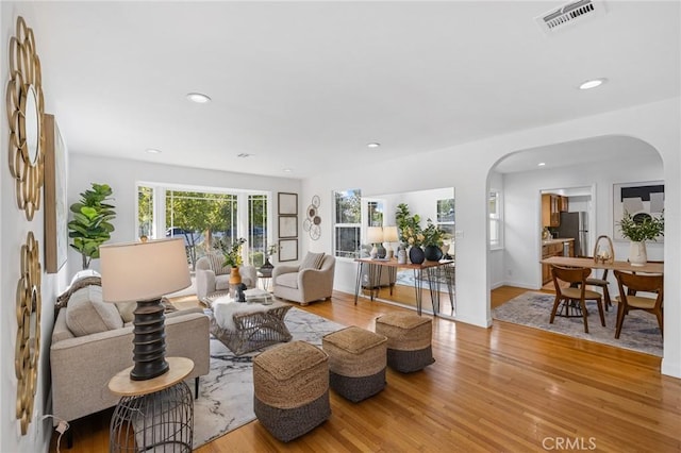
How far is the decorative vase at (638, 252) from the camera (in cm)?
382.2
